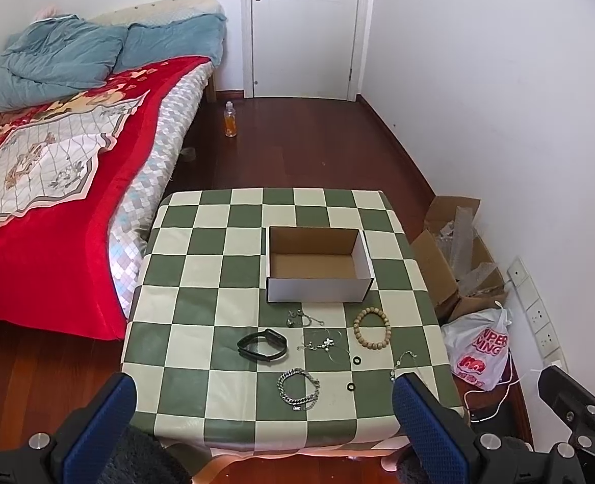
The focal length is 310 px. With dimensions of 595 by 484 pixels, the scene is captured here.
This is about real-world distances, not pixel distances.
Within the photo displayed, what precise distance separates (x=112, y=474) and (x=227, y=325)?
1.021ft

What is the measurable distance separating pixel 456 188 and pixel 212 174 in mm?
1216

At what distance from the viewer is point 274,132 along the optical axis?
77.75 inches

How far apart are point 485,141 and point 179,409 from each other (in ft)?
4.419

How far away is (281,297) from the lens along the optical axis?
1.786 feet

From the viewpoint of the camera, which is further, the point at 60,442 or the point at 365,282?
the point at 365,282

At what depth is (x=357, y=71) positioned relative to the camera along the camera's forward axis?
2329 mm

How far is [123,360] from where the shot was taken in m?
0.439

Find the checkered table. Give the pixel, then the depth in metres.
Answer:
(209, 294), 0.549 metres

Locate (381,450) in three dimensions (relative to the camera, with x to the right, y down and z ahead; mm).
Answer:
(175, 390, 492)

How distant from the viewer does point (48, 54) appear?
1.268m

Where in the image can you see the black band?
(263,345)

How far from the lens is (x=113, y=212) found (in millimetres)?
636

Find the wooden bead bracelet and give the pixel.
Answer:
[372, 328]

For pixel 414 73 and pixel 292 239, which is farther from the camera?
pixel 414 73

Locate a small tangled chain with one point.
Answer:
[301,317]

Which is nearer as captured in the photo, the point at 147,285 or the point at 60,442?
the point at 60,442

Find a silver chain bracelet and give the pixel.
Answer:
(299, 389)

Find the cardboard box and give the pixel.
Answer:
[317,271]

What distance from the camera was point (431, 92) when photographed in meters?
1.428

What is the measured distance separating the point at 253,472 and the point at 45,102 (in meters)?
2.184

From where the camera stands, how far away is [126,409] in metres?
0.085

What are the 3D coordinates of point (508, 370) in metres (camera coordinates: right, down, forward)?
(0.776, 0.422, 0.868)
